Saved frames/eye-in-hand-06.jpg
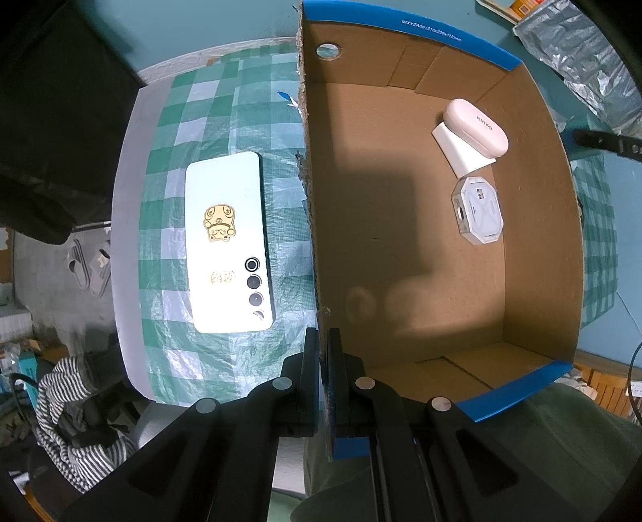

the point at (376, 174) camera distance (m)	0.215
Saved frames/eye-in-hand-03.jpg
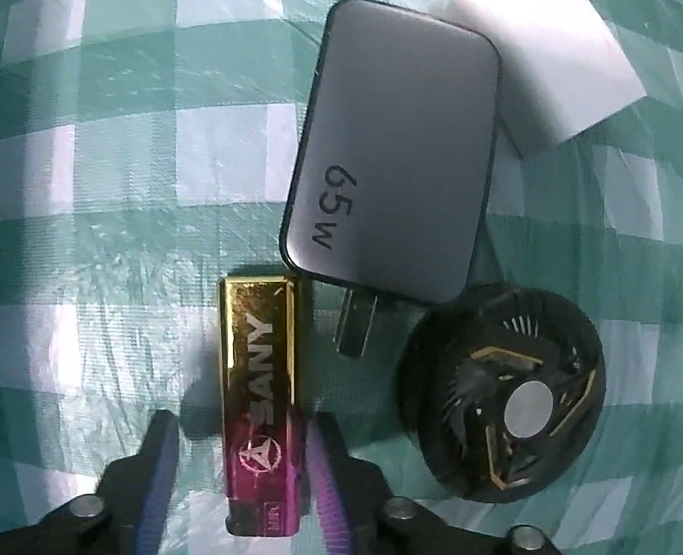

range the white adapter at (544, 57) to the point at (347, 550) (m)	0.125
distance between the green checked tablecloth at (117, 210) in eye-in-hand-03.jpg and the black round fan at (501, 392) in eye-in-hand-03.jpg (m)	0.117
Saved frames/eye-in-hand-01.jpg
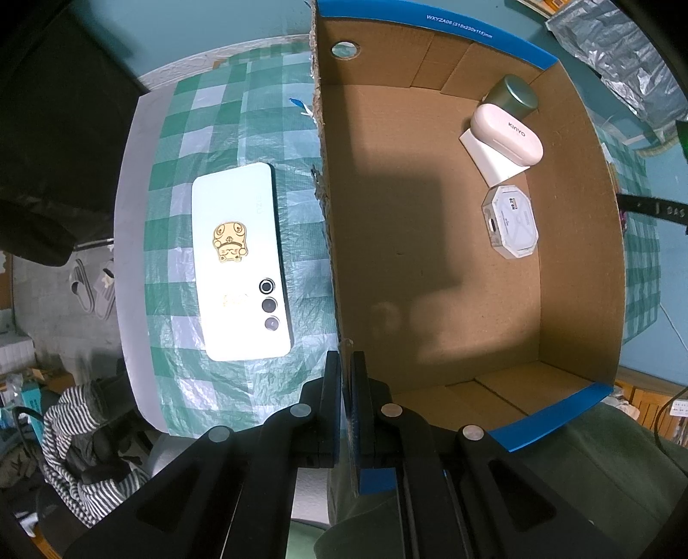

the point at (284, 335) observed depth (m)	0.207
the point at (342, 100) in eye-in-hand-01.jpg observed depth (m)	0.204
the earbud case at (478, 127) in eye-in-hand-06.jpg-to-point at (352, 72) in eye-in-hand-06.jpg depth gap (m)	0.028
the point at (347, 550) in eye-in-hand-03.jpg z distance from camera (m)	0.072
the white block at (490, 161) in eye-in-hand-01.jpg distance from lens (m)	0.190
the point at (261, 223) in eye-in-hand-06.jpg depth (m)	0.207
